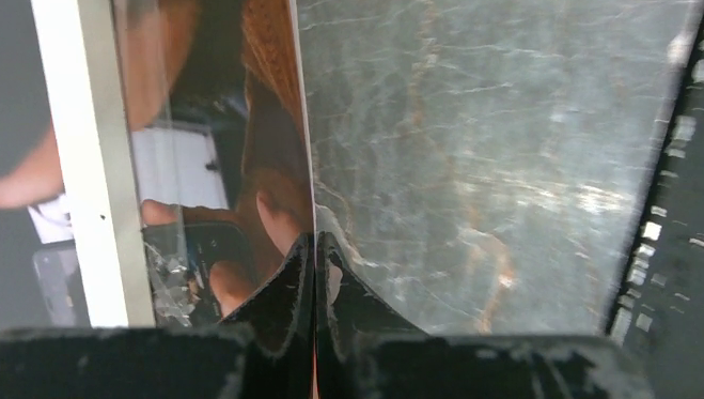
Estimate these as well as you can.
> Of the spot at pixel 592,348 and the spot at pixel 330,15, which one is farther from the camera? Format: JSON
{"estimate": "spot at pixel 330,15"}
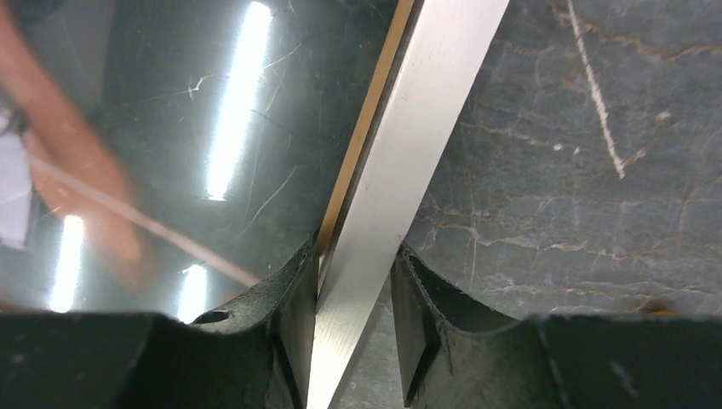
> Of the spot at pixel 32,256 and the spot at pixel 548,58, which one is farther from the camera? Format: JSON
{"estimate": "spot at pixel 32,256"}
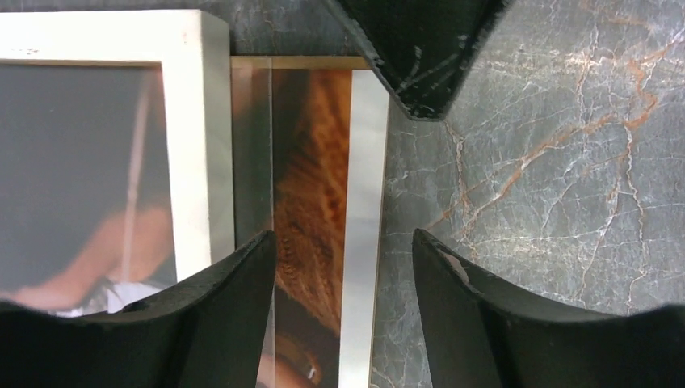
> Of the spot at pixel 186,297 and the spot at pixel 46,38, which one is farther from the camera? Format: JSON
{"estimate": "spot at pixel 46,38"}
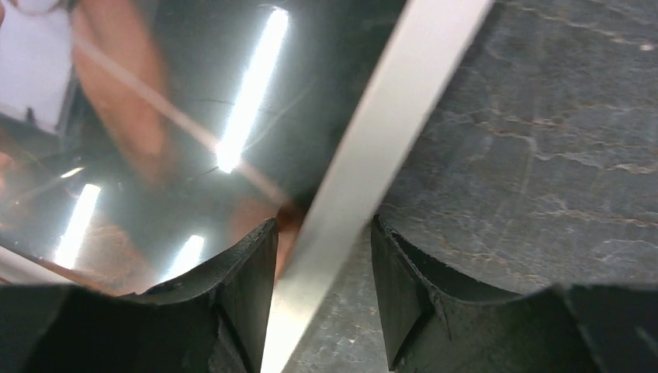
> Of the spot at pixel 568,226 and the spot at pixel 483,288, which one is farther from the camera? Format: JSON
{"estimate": "spot at pixel 568,226"}
